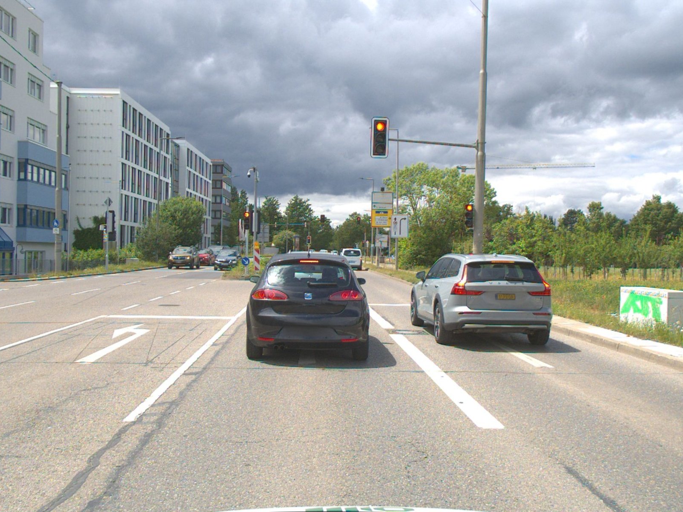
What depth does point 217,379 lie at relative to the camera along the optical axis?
8039mm

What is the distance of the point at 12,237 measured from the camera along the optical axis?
55.9 m

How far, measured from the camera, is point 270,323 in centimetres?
908

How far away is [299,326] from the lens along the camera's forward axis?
9132mm

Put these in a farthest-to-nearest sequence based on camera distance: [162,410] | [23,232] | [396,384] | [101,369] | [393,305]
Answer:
[23,232], [393,305], [101,369], [396,384], [162,410]

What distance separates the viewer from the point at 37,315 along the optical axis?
15720 millimetres

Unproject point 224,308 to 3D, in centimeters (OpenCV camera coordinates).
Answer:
(-307, 131, 1802)

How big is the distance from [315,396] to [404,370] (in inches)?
86.2

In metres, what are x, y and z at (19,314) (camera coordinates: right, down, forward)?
(-7.45, 1.30, 15.78)

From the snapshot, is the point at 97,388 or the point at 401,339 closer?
the point at 97,388

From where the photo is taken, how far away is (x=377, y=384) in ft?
26.1

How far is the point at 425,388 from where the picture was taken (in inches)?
305

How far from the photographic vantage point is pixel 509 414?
664 centimetres

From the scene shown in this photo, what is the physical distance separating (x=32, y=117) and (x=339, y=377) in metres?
59.1

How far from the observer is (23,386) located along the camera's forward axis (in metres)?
7.56

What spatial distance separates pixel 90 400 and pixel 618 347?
8.22m

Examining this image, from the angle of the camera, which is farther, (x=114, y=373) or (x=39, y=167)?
(x=39, y=167)

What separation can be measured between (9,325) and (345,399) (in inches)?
365

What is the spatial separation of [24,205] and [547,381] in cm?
5659

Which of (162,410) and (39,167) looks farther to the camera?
(39,167)

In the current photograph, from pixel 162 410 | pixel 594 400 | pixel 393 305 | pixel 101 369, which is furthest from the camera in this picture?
pixel 393 305

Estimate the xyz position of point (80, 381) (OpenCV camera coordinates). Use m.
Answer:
(-2.98, 1.37, 7.81)

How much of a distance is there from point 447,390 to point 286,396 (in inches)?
71.8
